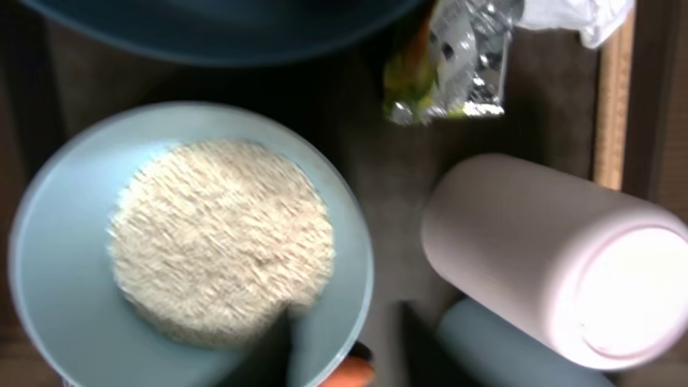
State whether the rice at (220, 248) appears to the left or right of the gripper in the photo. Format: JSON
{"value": "left"}
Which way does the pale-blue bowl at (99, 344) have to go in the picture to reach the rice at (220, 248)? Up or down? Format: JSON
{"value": "up"}
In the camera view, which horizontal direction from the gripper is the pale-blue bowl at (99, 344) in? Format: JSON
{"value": "left"}
